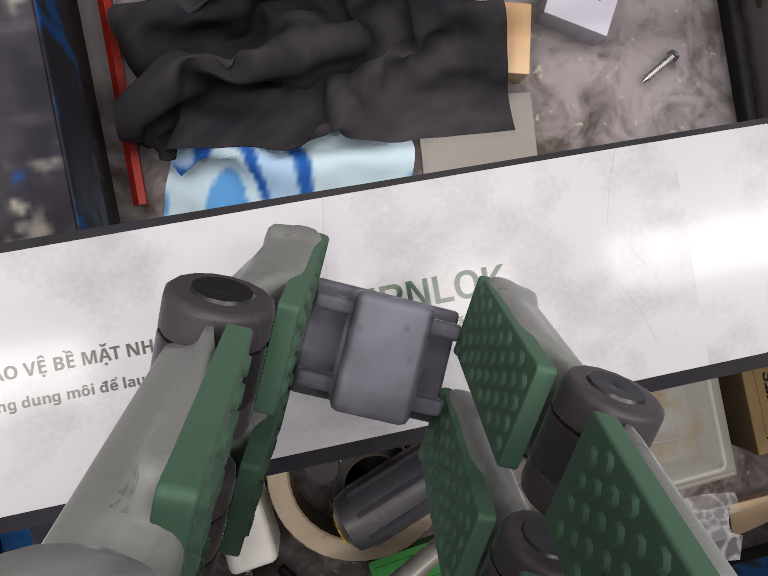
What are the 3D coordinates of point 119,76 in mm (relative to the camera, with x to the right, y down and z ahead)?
(-142, -114, 322)

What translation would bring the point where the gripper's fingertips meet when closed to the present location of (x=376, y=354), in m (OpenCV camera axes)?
(0.000, -0.007, 0.002)

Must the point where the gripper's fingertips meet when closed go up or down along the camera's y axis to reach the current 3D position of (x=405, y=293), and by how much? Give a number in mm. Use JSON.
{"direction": "up", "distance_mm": 19}

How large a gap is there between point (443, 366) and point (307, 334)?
0.03m

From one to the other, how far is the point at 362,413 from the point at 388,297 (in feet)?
0.08

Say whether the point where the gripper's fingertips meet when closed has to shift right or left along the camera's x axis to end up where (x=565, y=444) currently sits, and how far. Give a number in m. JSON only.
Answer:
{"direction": "right", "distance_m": 0.029}

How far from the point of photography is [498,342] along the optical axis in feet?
0.38

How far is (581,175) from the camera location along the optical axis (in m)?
0.20

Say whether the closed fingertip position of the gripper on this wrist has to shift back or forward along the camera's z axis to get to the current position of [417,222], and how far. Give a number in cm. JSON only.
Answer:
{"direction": "forward", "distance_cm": 6.5}

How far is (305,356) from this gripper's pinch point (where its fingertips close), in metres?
0.02

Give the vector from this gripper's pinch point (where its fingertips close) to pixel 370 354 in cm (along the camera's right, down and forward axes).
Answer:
(-0.2, -0.7, 0.1)

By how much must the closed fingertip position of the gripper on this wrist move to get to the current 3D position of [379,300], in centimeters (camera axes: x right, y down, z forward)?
(0.0, -1.8, 0.2)

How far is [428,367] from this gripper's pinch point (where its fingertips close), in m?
0.02

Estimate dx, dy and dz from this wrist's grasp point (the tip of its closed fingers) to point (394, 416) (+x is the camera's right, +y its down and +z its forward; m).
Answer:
(0.004, 0.007, 0.002)

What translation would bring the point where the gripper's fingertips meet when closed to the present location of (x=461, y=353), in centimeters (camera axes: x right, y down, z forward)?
(1.9, -0.6, 0.8)

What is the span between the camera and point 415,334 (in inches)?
5.12

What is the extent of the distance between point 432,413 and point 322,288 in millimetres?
39

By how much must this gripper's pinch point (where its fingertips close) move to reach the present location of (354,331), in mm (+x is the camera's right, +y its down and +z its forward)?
(-5, -12, 1)

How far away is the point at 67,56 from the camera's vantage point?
0.840 ft

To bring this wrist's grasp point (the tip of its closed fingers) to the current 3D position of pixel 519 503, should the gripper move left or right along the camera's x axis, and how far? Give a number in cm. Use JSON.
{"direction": "right", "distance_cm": 2.7}
